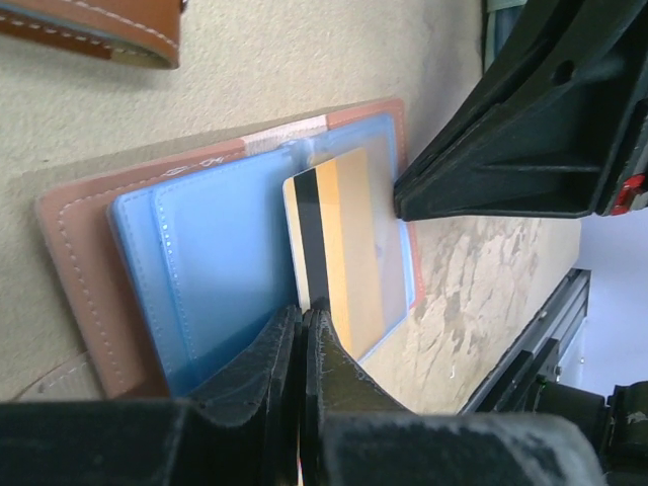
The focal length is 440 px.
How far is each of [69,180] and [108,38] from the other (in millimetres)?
34

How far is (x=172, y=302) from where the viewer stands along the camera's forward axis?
0.385 feet

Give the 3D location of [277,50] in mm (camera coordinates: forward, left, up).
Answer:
(147, 15, 65)

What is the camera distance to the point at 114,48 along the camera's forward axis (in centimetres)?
10.4

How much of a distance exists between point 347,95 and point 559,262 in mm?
435

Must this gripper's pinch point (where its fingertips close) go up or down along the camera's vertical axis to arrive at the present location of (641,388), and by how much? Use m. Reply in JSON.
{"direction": "down", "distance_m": 0.103}

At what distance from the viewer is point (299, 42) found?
15.4 cm

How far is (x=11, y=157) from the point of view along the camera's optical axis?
94 mm

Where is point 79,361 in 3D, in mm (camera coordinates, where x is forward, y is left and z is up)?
(110, 62, -30)

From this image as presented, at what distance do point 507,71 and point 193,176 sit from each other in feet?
0.419

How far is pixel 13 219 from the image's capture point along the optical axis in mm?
96

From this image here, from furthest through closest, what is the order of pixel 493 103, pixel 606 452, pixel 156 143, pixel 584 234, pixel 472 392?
1. pixel 584 234
2. pixel 606 452
3. pixel 472 392
4. pixel 493 103
5. pixel 156 143

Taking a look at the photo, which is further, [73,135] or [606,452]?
[606,452]

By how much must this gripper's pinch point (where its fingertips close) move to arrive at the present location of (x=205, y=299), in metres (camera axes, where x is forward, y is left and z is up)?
(-0.023, 0.028, 0.009)

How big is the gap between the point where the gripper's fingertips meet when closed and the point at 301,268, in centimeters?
1.6

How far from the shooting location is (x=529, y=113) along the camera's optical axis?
160mm

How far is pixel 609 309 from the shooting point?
636mm

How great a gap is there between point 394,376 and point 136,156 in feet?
0.582

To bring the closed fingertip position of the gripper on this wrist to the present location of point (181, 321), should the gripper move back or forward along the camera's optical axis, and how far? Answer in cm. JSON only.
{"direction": "back", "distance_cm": 2.8}

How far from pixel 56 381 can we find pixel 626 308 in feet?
2.363

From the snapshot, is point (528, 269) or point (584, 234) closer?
point (528, 269)

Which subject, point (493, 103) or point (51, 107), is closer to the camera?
point (51, 107)

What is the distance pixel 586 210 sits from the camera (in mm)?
181

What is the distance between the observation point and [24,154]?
0.096 m

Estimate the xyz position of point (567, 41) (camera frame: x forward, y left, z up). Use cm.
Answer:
(14.9, -8.4, 7.0)

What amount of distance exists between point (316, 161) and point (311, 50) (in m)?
0.041

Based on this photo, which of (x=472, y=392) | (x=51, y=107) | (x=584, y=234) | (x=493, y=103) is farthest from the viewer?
(x=584, y=234)
